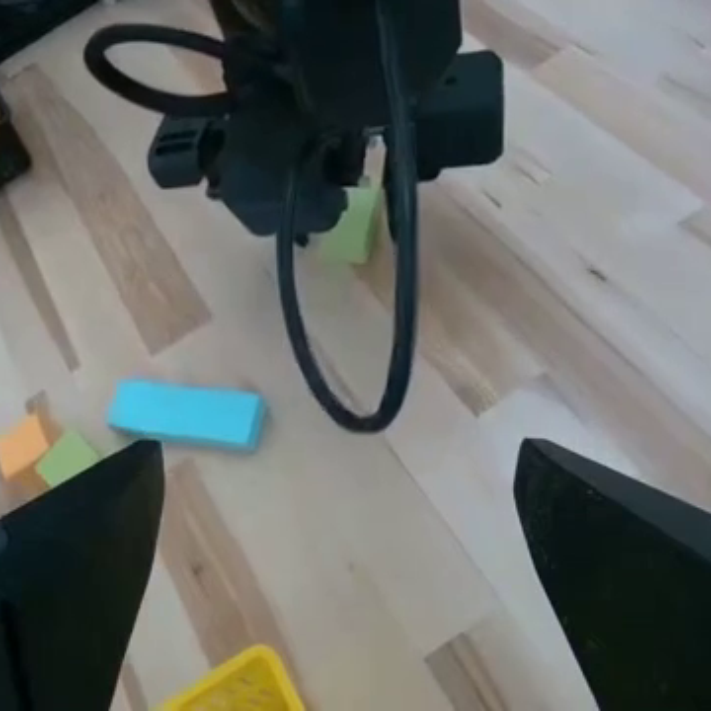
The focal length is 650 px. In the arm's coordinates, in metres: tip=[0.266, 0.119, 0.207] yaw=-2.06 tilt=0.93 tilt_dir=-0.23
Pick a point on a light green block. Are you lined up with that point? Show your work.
Light green block: at (350, 243)
Going straight down, the gripper lands at: (466, 634)
Error right in the image ≈ -0.038 m
Error up in the image ≈ 0.227 m
Image right, in the arm's axes = (cos(yaw), sin(yaw)) = (cos(-2.06), sin(-2.06)) = (-0.470, -0.883)
Image up, in the arm's axes = (-sin(yaw), cos(yaw)) = (0.883, -0.470)
Move = error right × image right + error up × image up = -0.038 × (-0.470, -0.883) + 0.227 × (0.883, -0.470) = (0.218, -0.073) m
New position = tip + move = (0.266, 0.119) + (0.218, -0.073) = (0.484, 0.046) m
Distance to move = √(0.218² + (-0.073)²) = 0.230 m
Lined up (within 0.02 m)? 0.230 ≥ 0.02, so no
